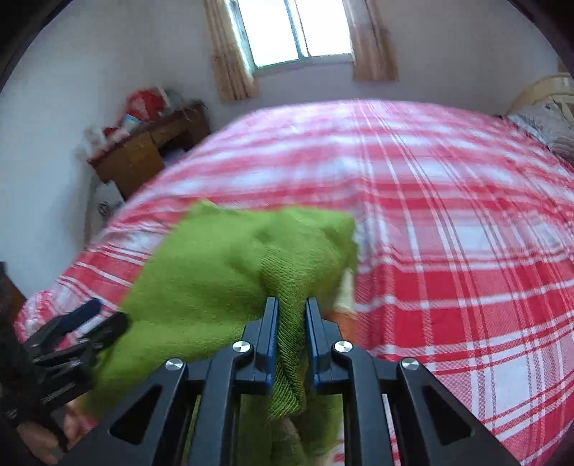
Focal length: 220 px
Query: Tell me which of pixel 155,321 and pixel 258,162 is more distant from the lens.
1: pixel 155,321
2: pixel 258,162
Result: 2
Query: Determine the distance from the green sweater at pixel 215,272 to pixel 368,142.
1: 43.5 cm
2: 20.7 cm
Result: 1
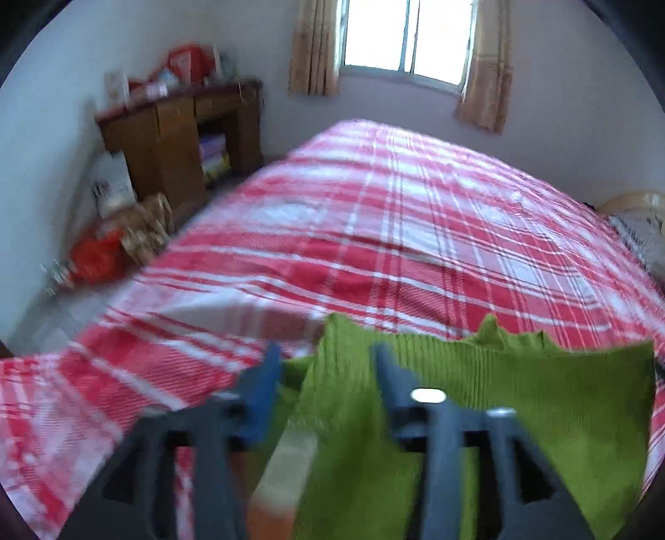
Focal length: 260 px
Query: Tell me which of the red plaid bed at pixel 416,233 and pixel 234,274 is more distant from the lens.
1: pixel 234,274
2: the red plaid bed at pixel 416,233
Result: 2
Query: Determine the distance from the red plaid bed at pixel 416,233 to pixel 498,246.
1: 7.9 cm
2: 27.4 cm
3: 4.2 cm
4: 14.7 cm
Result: 4
